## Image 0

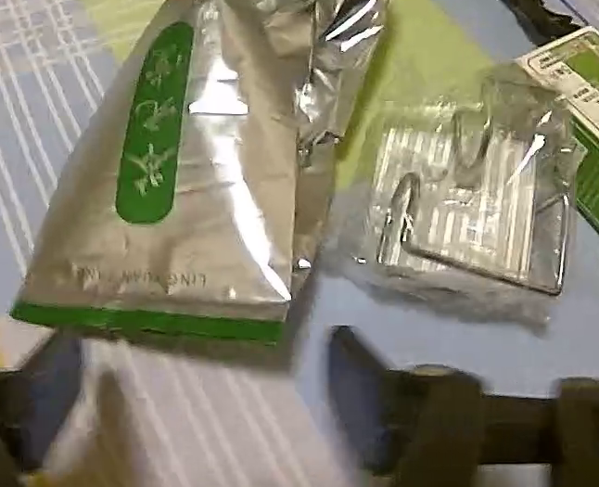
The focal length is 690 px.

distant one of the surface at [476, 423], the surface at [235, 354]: The surface at [235, 354]
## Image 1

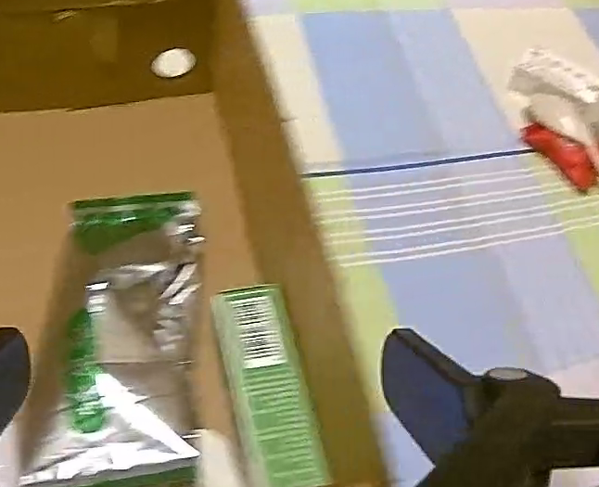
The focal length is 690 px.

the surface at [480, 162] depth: 49 cm
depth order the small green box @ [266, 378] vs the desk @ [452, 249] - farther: The desk
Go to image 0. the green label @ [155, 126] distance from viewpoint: 19 cm
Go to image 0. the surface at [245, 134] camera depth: 18 cm
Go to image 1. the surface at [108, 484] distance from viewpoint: 28 cm
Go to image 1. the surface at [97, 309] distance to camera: 33 cm
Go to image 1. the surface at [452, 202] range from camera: 47 cm
